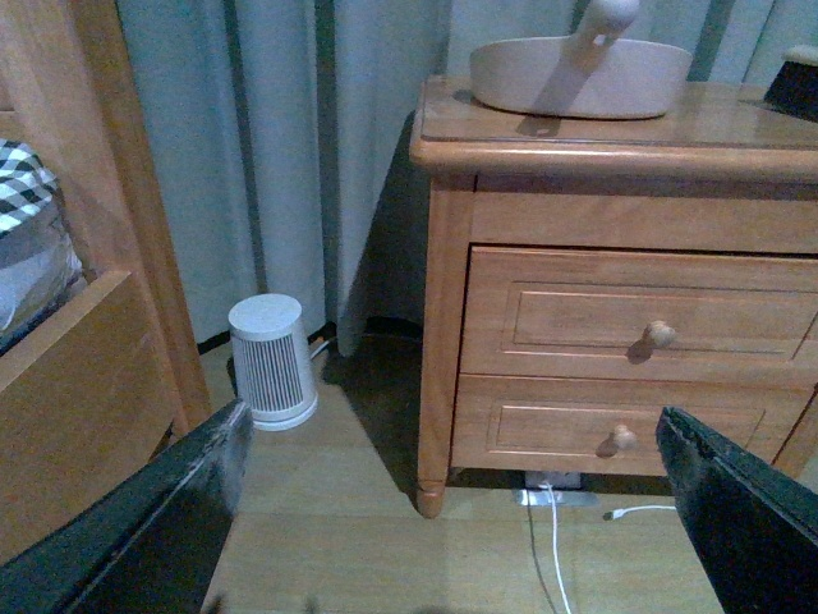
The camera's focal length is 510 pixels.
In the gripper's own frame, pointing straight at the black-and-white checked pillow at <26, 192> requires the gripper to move down.
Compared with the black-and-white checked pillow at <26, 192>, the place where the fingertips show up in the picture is lower.
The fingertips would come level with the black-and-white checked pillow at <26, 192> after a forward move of 28.7 cm.
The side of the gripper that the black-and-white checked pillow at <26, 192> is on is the left.
